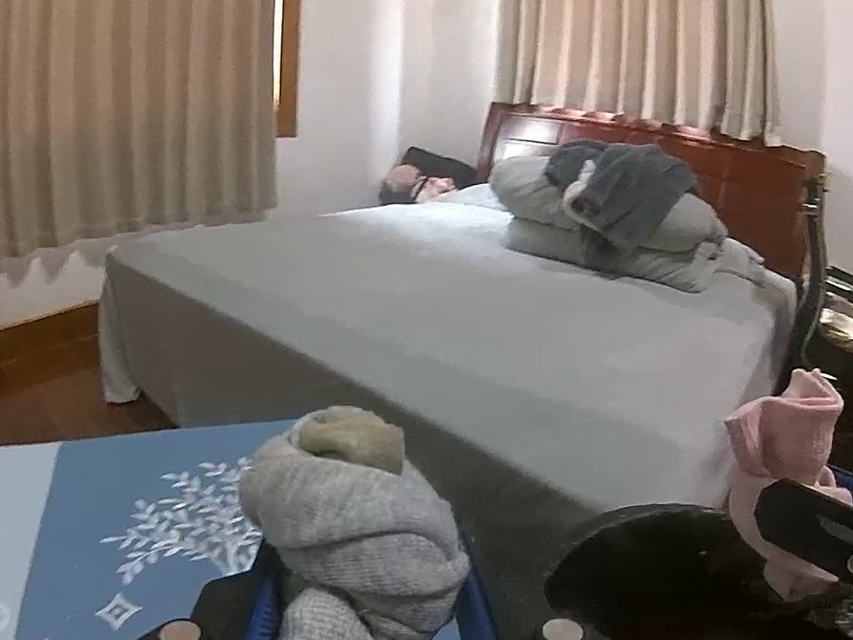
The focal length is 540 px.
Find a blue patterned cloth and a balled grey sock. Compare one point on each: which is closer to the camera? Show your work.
Blue patterned cloth: pixel (89, 542), depth ≈ 38.0 cm
Balled grey sock: pixel (355, 551), depth ≈ 9.0 cm
Depths: 9.0 < 38.0
Answer: balled grey sock
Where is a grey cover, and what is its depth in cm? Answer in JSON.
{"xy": [500, 332], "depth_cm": 94.0}
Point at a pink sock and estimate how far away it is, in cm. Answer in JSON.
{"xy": [787, 437], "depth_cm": 12.0}
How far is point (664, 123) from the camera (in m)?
1.918
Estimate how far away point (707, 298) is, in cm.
128.8
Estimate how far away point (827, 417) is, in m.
0.113
